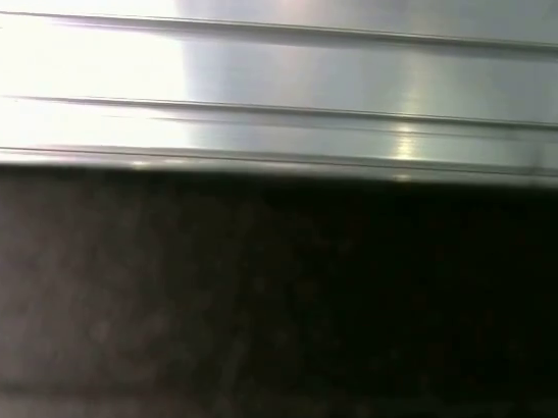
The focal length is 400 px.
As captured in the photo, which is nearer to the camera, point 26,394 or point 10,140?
point 26,394

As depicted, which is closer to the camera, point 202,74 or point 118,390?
point 118,390

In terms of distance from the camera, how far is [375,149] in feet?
0.653

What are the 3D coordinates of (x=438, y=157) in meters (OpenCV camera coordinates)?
(0.078, -0.025, 0.201)

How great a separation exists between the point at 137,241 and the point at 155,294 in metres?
0.023

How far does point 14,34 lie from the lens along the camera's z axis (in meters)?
0.186

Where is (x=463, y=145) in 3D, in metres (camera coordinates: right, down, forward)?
(0.091, -0.031, 0.201)

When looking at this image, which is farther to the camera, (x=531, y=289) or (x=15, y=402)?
(x=531, y=289)

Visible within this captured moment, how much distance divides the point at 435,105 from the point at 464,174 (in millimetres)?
37

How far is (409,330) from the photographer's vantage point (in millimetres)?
195

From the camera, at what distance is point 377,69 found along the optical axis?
198mm

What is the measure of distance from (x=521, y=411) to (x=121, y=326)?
0.194 metres

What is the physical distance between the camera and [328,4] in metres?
0.197

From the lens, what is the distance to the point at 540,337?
0.659 feet

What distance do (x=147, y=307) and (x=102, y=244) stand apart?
32 mm

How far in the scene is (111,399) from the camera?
0.155 metres

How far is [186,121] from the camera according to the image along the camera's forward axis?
0.636 feet

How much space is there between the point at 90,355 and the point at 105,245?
44 mm

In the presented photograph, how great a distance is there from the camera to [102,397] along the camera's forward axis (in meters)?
0.155

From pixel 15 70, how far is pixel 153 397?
16.2cm

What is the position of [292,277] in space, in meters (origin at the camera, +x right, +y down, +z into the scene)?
(0.006, 0.033, 0.195)
